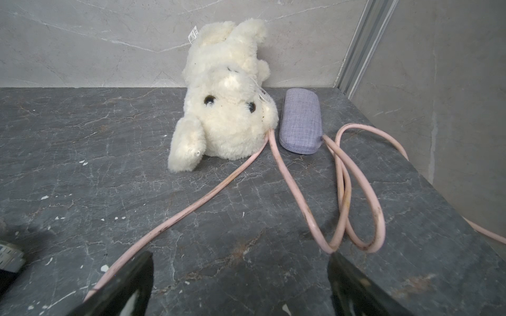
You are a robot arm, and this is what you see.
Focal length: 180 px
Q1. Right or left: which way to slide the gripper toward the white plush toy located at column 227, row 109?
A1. left

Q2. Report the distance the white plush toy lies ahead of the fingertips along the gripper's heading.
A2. 13.4 cm

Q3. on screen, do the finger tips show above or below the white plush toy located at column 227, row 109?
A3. below

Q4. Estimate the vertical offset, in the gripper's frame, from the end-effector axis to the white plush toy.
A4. up 4.6 cm

